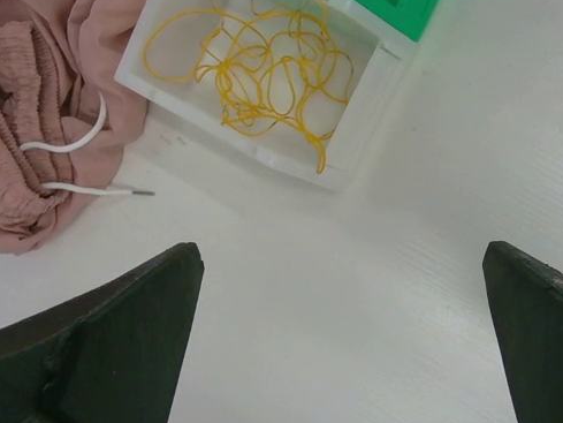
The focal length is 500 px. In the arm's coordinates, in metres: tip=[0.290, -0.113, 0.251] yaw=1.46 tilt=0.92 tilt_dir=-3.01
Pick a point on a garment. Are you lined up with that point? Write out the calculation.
Garment: at (1, 83)
Where the gripper would land if lowered straight down: (437, 212)
Offset right in the image ≈ -0.355 m
Offset up in the image ≈ 0.107 m
Image right, in the arm's axes = (cos(yaw), sin(yaw)) = (cos(1.46), sin(1.46)) = (0.111, 0.994)
Image up, in the arm's axes = (-sin(yaw), cos(yaw)) = (-0.994, 0.111)
Move = offset right · image right + offset up · image up = -0.355 · (0.111, 0.994) + 0.107 · (-0.994, 0.111) = (-0.146, -0.341) m
Goal = tip + move = (0.290, -0.113) + (-0.146, -0.341) = (0.144, -0.454) m
Length of the move = √((-0.146)² + (-0.341)²) = 0.371 m
Lined up (within 0.02 m)? 0.371 ≥ 0.02, so no
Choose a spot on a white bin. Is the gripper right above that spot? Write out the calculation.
White bin: at (370, 106)
Where the gripper would land if lowered straight down: (437, 212)
Offset right in the image ≈ -0.043 m
Offset up in the image ≈ 0.076 m
Image right, in the arm's axes = (cos(yaw), sin(yaw)) = (cos(1.46), sin(1.46)) = (0.111, 0.994)
Image up, in the arm's axes = (-sin(yaw), cos(yaw)) = (-0.994, 0.111)
Move = offset right · image right + offset up · image up = -0.043 · (0.111, 0.994) + 0.076 · (-0.994, 0.111) = (-0.080, -0.034) m
Goal = tip + move = (0.290, -0.113) + (-0.080, -0.034) = (0.210, -0.147) m
Length of the move = √((-0.080)² + (-0.034)²) = 0.087 m
Lined up (within 0.02 m)? 0.087 ≥ 0.02, so no
